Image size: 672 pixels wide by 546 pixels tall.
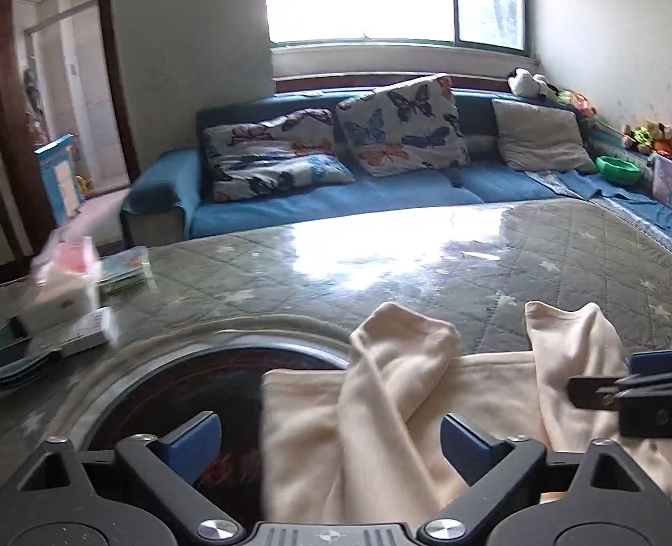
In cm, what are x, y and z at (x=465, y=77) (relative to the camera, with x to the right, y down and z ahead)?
(83.2, -130.0, 223.9)

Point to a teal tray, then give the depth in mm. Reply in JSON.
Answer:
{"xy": [8, 357], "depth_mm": 290}

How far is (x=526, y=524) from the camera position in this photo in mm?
53

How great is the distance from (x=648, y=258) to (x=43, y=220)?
2.706 meters

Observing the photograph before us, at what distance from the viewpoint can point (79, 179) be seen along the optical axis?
316.8 cm

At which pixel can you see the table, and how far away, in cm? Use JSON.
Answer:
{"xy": [513, 263], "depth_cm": 40.6}

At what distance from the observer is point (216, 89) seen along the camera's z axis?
177.9 cm

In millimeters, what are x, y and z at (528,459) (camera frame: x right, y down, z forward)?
(47, 44, 79)

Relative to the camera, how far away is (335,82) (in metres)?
2.119

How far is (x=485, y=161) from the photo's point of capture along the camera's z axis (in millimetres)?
1943

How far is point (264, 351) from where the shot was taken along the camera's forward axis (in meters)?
0.310

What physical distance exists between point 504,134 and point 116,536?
89.99 inches

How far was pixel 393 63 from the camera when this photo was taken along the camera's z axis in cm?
240.4

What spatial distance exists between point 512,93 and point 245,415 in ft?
8.292

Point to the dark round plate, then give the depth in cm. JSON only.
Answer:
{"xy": [182, 389], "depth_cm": 27.8}

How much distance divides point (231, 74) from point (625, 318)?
197.4cm

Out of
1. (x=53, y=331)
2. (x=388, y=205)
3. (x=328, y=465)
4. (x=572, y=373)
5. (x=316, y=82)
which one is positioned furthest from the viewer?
(x=316, y=82)

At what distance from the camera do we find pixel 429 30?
244.5cm

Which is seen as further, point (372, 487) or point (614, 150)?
point (614, 150)

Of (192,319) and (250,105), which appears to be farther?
(250,105)
